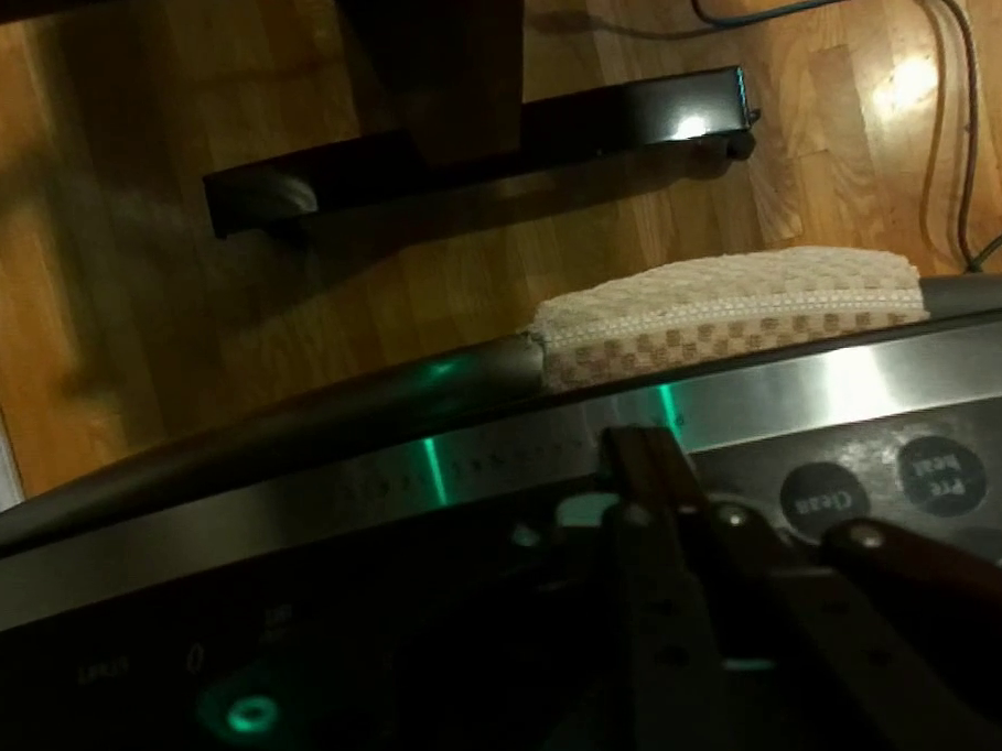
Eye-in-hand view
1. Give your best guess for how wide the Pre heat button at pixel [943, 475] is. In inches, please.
That'd be about 0.7 inches.
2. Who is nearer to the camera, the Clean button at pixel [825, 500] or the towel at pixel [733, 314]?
Should be the Clean button.
